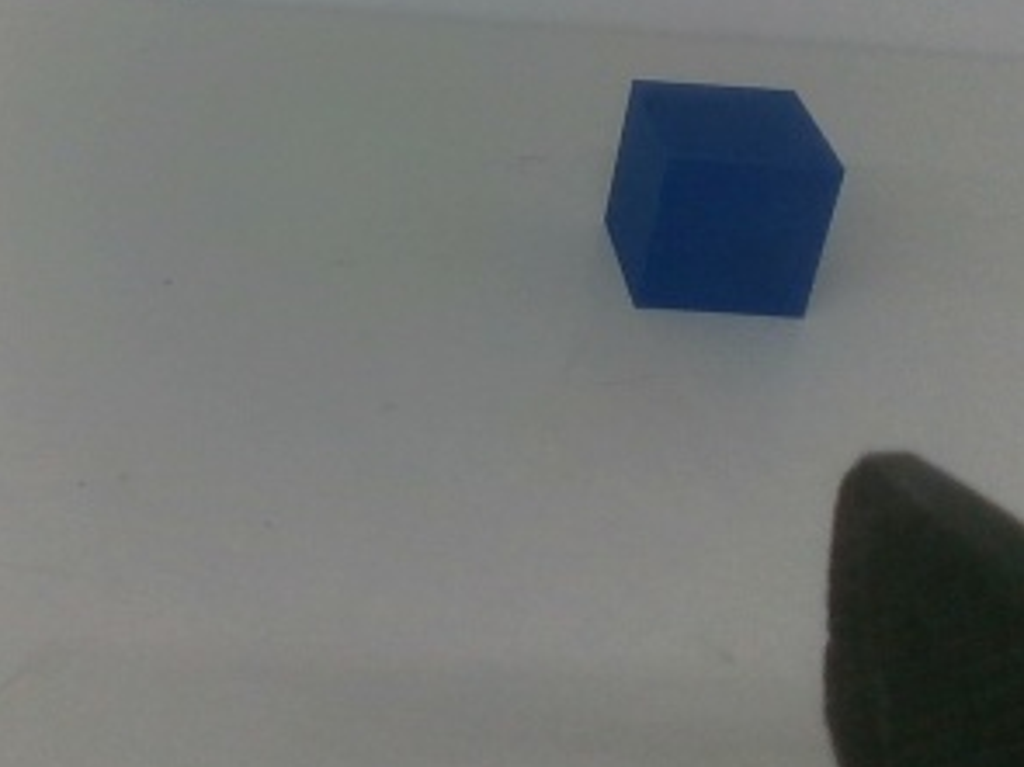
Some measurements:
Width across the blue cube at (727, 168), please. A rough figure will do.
That'd be about 7 cm.
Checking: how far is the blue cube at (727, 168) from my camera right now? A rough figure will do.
It's roughly 44 cm from the lens.
